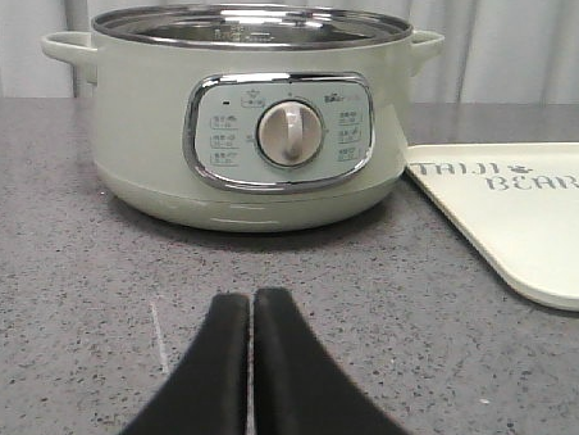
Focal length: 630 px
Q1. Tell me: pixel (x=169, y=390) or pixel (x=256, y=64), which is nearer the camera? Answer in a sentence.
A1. The closer one is pixel (x=169, y=390).

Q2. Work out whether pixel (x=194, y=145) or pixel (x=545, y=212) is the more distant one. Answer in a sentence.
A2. It's pixel (x=545, y=212).

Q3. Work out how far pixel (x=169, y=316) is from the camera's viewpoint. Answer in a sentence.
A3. Pixel (x=169, y=316) sits about 0.348 m away.

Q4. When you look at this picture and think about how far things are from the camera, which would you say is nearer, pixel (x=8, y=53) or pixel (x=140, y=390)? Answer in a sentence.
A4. The closer one is pixel (x=140, y=390).

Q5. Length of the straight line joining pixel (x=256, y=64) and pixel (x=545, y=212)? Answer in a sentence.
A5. It comes to 0.256 m.

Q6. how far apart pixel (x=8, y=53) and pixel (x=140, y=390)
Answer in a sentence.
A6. It comes to 0.605 m.

